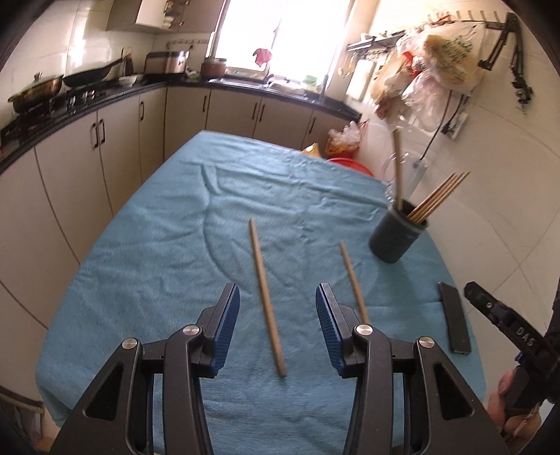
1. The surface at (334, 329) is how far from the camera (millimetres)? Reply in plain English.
The distance from the camera to the surface at (334, 329) is 80 mm.
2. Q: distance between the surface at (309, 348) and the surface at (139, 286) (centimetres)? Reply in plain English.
As the crow flies, the surface at (309, 348) to the surface at (139, 286) is 20.9 cm.
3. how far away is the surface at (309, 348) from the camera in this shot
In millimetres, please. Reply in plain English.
The z-distance from the camera to the surface at (309, 348) is 217 mm.
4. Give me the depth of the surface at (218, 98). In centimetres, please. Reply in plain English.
The z-distance from the camera to the surface at (218, 98) is 126.2 cm.
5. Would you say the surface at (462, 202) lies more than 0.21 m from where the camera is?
Yes.
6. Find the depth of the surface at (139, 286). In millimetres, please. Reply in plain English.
The surface at (139, 286) sits 209 mm from the camera.
